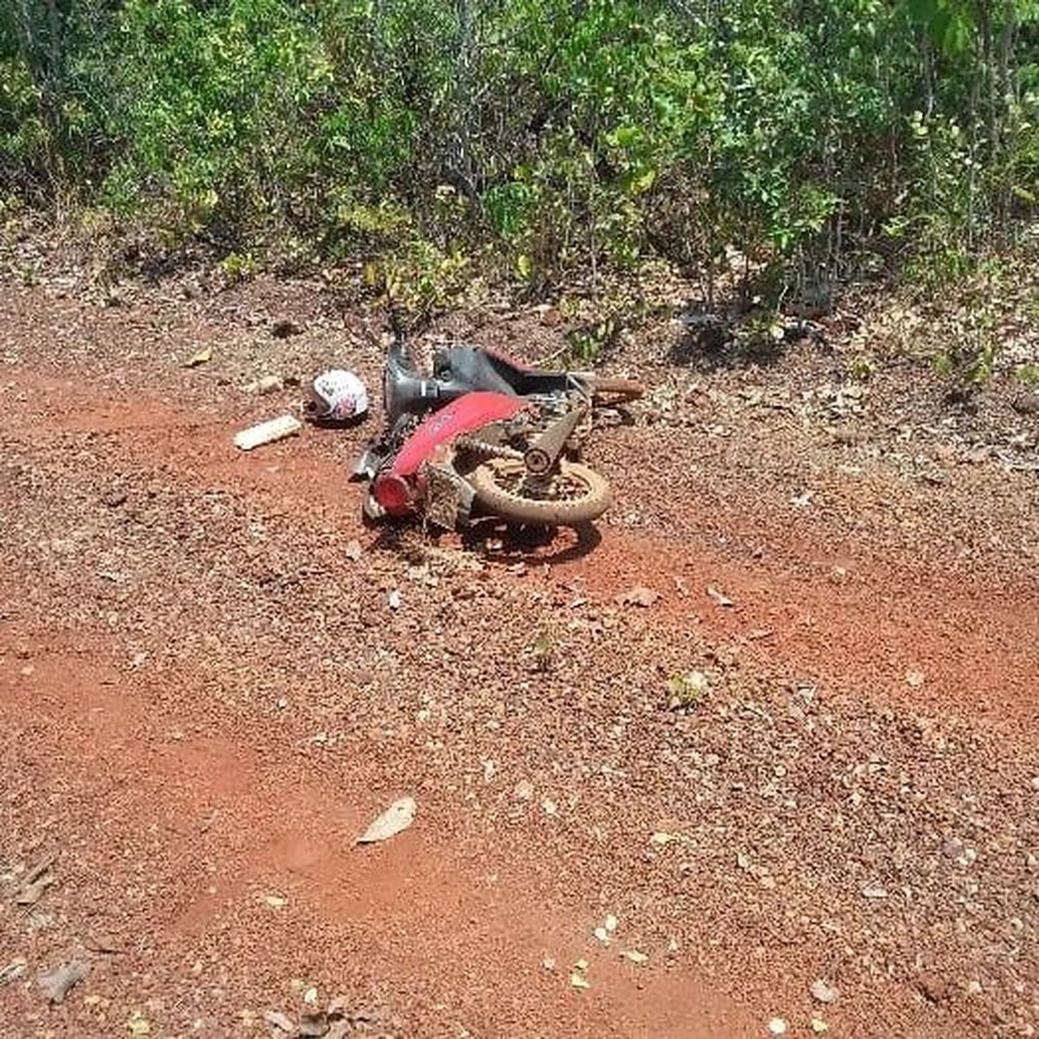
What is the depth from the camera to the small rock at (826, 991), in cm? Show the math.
Opposite edges: (809, 991), (839, 992)
Real span parallel to the image plane: about 7.7 cm
Span in the image = sqrt((839 - 809)^2 + (992 - 991)^2) = 30 px
Focal length: about 1290 px
Depth = focal length * real span / span in the image = 1290 * 7.7 / 30 = 331.1 cm
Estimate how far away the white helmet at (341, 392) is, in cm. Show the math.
Opposite edges: (308, 399), (369, 399)
Real span parallel to the image plane: about 32.3 cm
Span in the image = 369 - 308 = 61 px
Depth = focal length * real span / span in the image = 1290 * 32.3 / 61 = 683.1 cm
